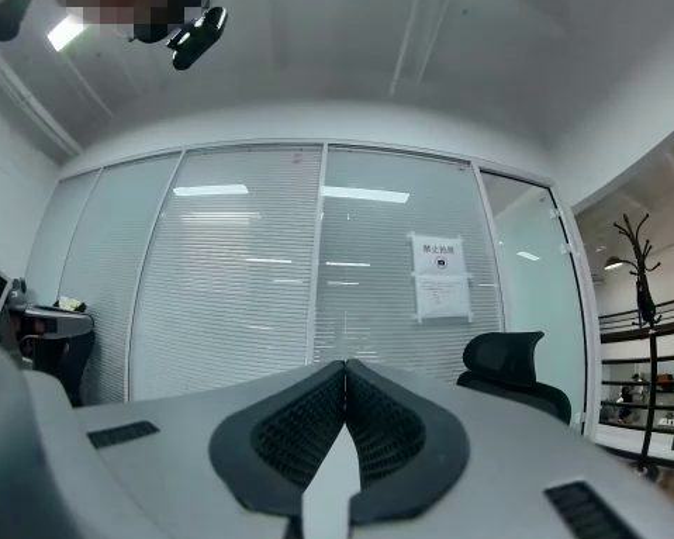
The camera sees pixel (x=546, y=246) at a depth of 1.19 m.
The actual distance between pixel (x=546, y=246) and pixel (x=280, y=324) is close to 1.90 m.
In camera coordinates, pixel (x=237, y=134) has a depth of 1.34 m.
